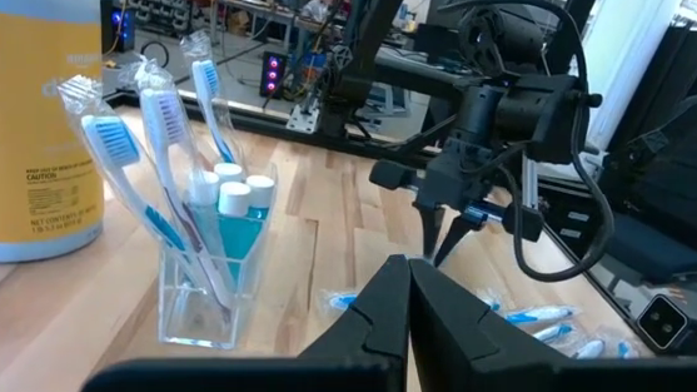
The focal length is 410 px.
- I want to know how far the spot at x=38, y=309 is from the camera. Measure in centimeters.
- 26.7 cm
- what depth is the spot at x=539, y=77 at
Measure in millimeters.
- 342 mm
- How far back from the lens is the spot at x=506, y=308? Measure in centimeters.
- 37.2 cm
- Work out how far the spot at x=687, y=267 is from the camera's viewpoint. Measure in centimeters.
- 108.1 cm
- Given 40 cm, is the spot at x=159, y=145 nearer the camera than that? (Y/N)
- Y
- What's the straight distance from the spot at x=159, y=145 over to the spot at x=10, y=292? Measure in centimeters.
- 18.0 cm
